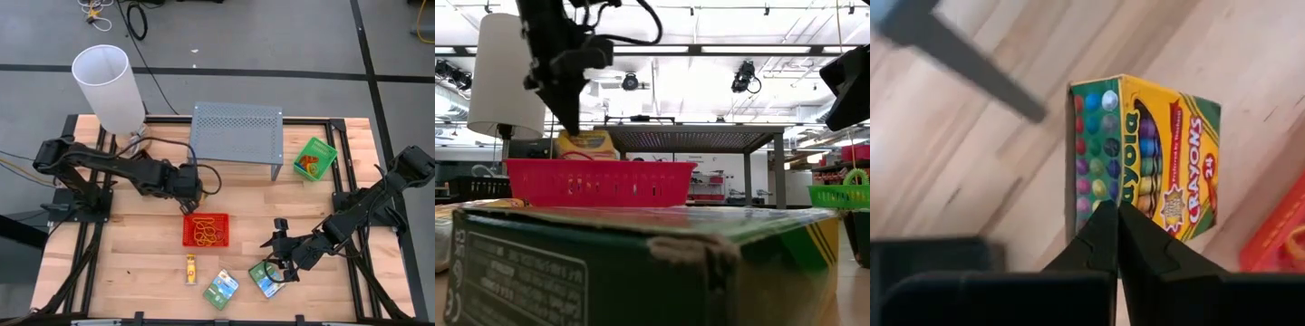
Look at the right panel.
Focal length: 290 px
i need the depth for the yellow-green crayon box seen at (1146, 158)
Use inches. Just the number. 4.7
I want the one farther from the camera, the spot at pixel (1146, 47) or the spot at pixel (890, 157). spot at pixel (890, 157)
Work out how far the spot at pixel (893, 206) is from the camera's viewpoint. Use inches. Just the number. 10.3
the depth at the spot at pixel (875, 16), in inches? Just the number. 3.5
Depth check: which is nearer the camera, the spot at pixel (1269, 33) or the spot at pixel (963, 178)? spot at pixel (1269, 33)
